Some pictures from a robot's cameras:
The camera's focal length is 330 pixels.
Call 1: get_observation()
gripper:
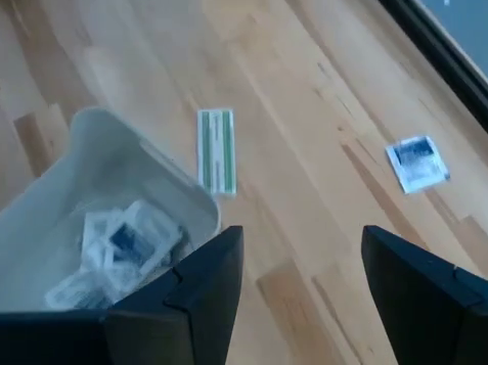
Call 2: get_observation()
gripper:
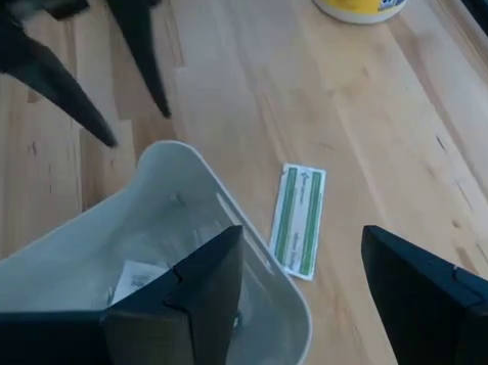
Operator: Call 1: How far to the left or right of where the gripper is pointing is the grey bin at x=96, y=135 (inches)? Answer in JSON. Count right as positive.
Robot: {"right_in": -6.0}
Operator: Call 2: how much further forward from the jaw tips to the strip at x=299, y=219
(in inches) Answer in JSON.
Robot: {"answer_in": 5.3}
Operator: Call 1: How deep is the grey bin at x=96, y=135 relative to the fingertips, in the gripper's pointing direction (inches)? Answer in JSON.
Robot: {"answer_in": 6.2}
